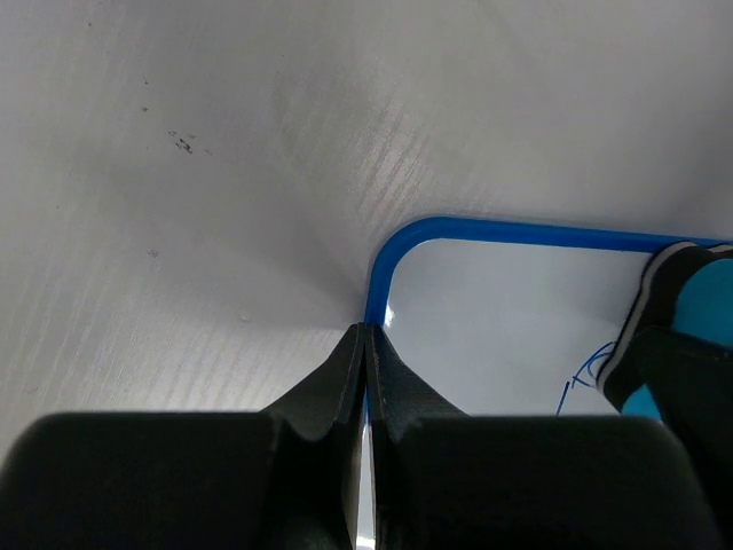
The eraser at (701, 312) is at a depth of 153 millimeters.
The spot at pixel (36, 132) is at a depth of 112 millimeters.
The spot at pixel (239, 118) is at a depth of 119 millimeters.
